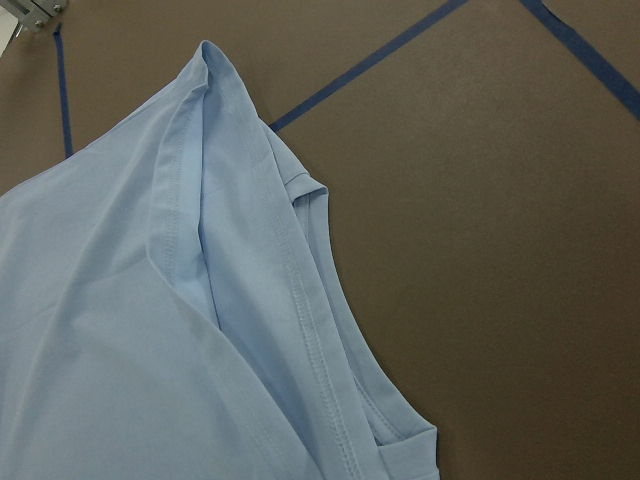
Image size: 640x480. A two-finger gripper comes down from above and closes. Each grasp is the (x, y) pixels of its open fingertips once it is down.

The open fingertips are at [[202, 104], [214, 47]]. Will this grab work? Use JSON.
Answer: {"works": true}

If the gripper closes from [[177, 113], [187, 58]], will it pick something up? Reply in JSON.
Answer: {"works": false, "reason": "slips"}

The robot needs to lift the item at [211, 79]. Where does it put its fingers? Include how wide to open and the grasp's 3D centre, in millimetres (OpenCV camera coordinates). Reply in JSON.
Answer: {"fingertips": [[201, 108], [217, 43]], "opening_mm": 69, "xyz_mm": [-96, -141, 398]}

